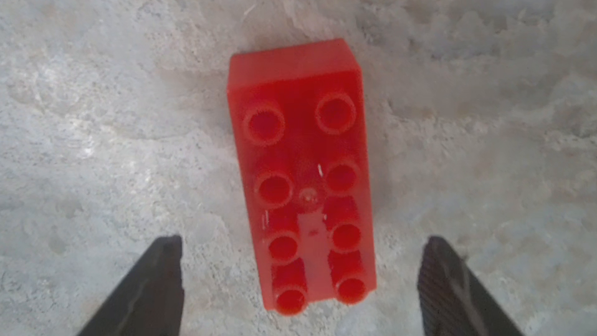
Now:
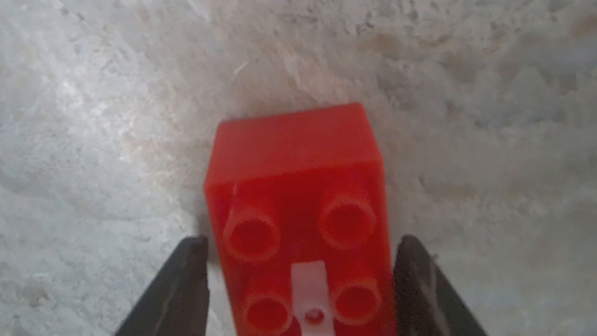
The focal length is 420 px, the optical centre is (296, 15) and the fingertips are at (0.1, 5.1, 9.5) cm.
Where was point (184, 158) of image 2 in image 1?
[201, 85]
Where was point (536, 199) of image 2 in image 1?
[478, 119]
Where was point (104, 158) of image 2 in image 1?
[137, 85]
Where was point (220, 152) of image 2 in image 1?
[235, 70]
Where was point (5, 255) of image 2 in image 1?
[48, 172]
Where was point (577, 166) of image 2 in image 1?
[509, 91]
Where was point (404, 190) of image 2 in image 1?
[376, 112]
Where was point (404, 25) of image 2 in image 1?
out of view
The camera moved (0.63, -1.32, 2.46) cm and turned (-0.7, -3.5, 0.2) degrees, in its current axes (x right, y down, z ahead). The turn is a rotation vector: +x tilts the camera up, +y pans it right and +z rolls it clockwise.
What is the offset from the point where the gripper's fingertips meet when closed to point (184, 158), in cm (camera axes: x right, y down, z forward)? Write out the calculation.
Match in image 1: (201, 85)
Lens distortion: small
Corrected for the turn = (201, 85) rotated by (0.7, 3.5, -0.2) degrees = (228, 79)
Disparity in y = 79 - 158 = -79 px
Pixels from centre = 79 - 15 = 64 px
Depth = (focal length * move down - pixels from centre * move ahead) / disparity = (420 * (-1.32) - 64 * 2.46) / (-79) = (-554.4 - 157.44) / (-79) = -711.84 / (-79) = 9.0 cm
Right of the camera ~ -2.4 cm
Down from the camera ~ 2.8 cm
Offset = (right, down, depth) - fingertips = (-2.4, 2.8, 9.0) - (0.1, 5.1, 9.5) = (-2.5, -2.3, -0.5) cm
Would the fingertips close on that exact spot? no
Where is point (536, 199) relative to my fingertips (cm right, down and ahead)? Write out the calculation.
Match in image 1: (478, 119)
Lens distortion: small
Corrected for the turn = (478, 119) rotated by (0.7, 3.5, -0.2) degrees = (509, 116)
Disparity in y = 116 - 199 = -83 px
Pixels from centre = 116 - 15 = 101 px
Depth = (focal length * move down - pixels from centre * move ahead) / disparity = (420 * (-1.32) - 101 * 2.46) / (-83) = (-554.4 - 248.46) / (-83) = -802.86 / (-83) = 9.7 cm
Right of the camera ~ 5.5 cm
Down from the camera ~ 3.9 cm
Offset = (right, down, depth) - fingertips = (5.5, 3.9, 9.7) - (0.1, 5.1, 9.5) = (5.4, -1.2, 0.2) cm
Would the fingertips close on that exact spot? no
